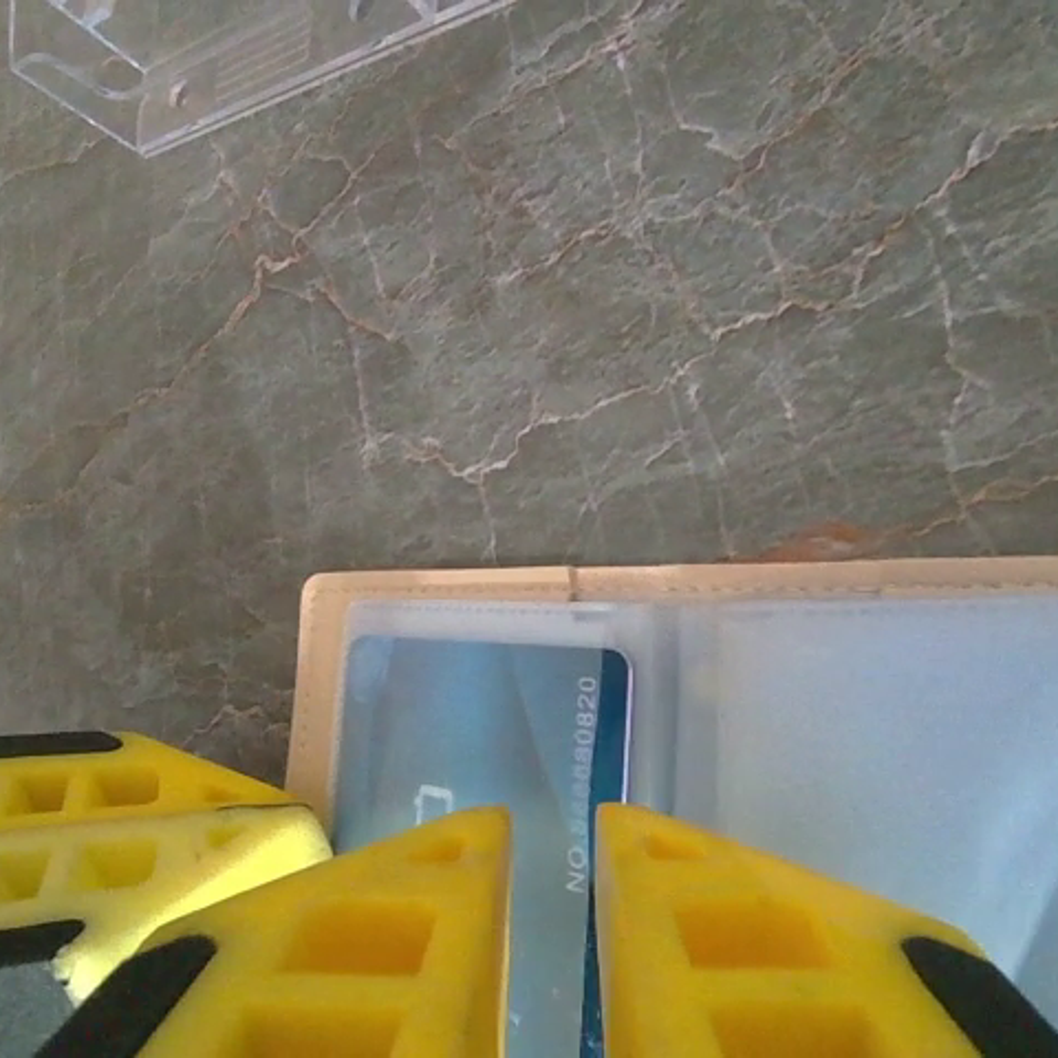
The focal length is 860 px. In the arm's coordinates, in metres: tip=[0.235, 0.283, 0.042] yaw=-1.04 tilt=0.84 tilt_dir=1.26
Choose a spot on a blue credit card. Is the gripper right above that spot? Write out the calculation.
Blue credit card: at (452, 726)
Where the gripper would land: (667, 810)
Gap right in the image ≈ -0.035 m
Gap up in the image ≈ 0.009 m
Image right, in the arm's axes = (cos(yaw), sin(yaw)) = (cos(-1.04), sin(-1.04)) = (0.506, -0.862)
Image up, in the arm's axes = (-sin(yaw), cos(yaw)) = (0.862, 0.506)
Move = gap right * image right + gap up * image up = -0.035 * (0.506, -0.862) + 0.009 * (0.862, 0.506) = (-0.010, 0.035) m
Target = tip + move = (0.235, 0.283) + (-0.010, 0.035) = (0.225, 0.318) m
Distance to move = sqrt((-0.010)^2 + 0.035^2) = 0.036 m
Lined up (within 0.02 m)? 0.036 >= 0.02, so no
